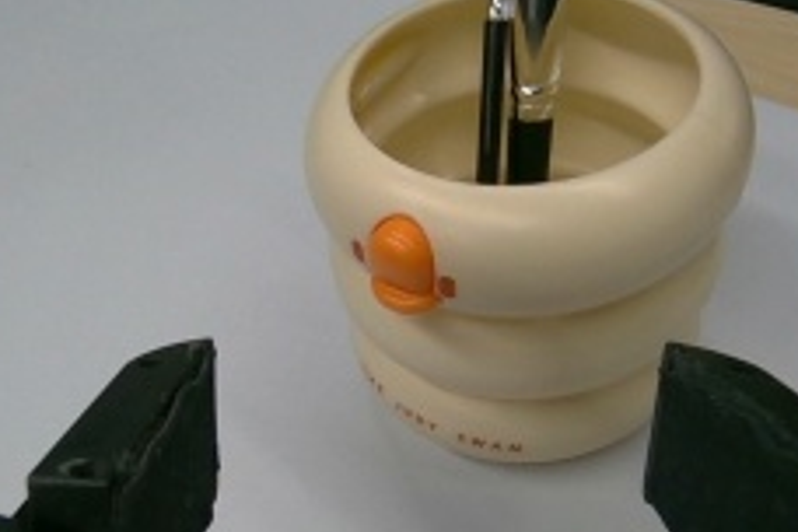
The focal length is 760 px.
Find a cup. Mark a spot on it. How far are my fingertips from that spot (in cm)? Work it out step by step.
Where the fingertips would meet: pixel (419, 380), depth: about 11.2 cm
Cup: pixel (523, 288), depth: about 15.5 cm
Ahead = object depth - fingertip depth = 15.5 - 11.2 = 4.3 cm
Right of the fingertips: about 2.4 cm
Down from the fingertips: about -1.6 cm
Total distance = sqrt(ahead^2 + right^2 + down^2) = sqrt(4.3^2 + 2.4^2 + (-1.6)^2) = 5.2 cm
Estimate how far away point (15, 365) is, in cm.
27.8
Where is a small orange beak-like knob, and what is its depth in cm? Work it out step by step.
Pixel: (400, 250)
Opposite edges: (394, 215), (408, 312)
Size in pixels = sqrt((408 - 394)^2 + (312 - 215)^2) = 98 px
Actual size: about 2.1 cm
Distance = focal length * actual size / size in pixels = 760 * 2.1 / 98 = 16.3 cm
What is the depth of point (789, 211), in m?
0.260
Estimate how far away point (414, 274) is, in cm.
15.6
